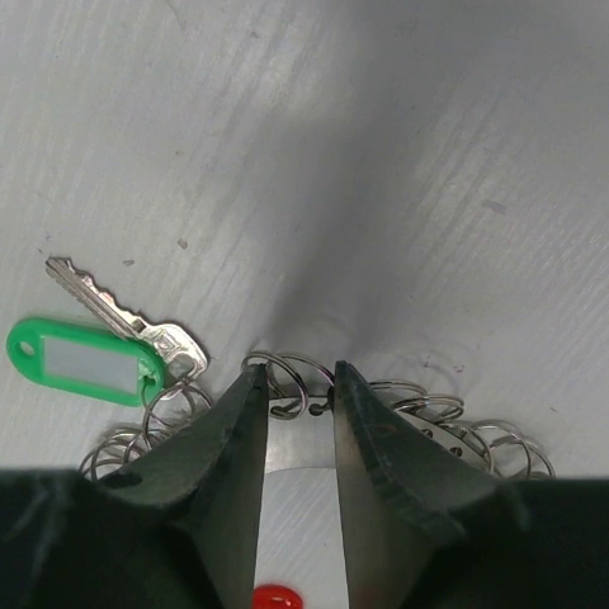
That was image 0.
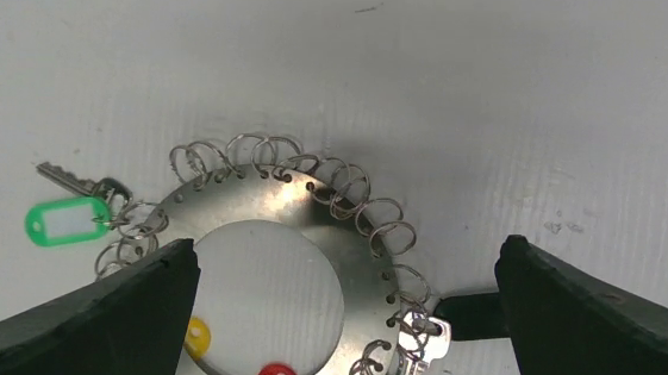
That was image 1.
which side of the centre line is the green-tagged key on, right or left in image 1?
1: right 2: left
2: left
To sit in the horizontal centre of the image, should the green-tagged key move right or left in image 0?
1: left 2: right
2: right
